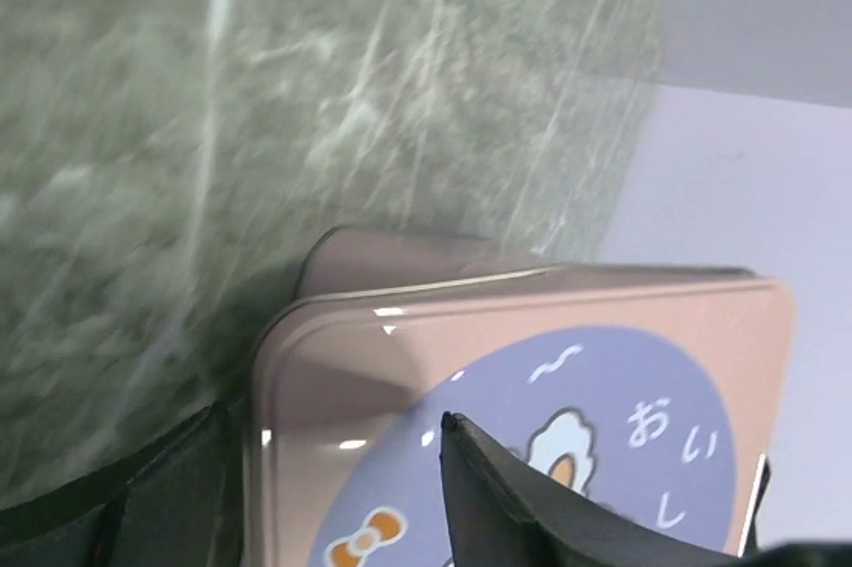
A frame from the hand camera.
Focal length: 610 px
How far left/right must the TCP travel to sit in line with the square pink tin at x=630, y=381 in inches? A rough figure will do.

4 inches to the right

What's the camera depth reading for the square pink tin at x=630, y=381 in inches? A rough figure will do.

7 inches

